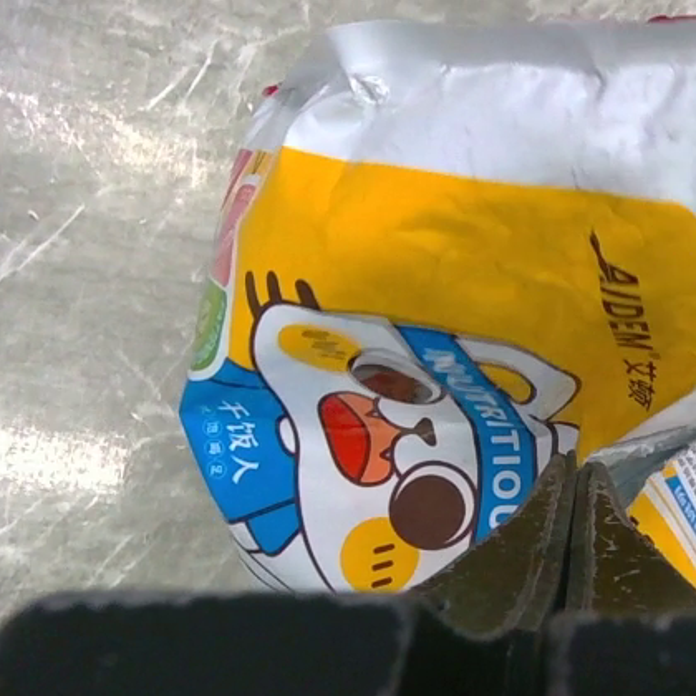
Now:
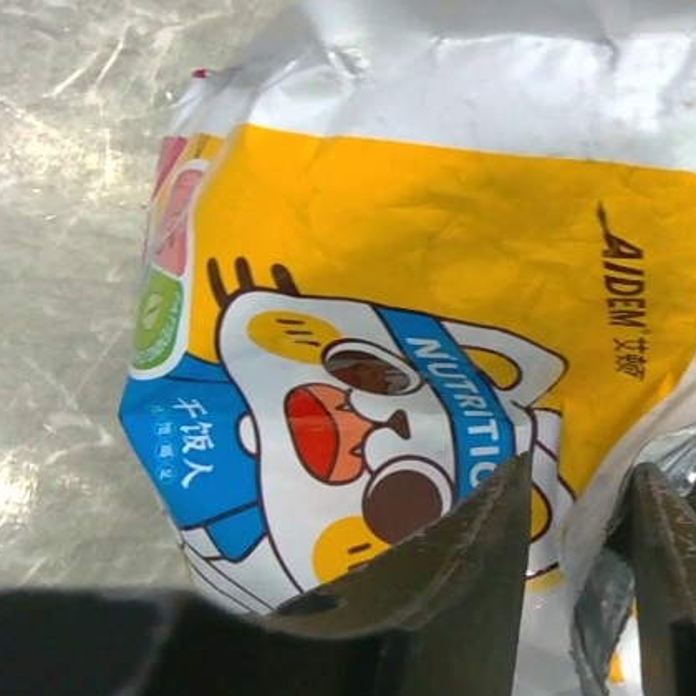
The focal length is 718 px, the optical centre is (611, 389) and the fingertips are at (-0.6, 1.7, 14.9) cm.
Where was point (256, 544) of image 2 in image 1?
[290, 539]
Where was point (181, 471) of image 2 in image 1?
[230, 467]
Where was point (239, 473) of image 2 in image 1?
[280, 471]
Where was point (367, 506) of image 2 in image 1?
[393, 508]
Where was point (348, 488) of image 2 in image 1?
[378, 489]
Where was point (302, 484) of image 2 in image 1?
[335, 484]
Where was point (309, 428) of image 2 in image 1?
[342, 432]
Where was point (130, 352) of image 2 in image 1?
[193, 352]
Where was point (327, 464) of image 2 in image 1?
[359, 466]
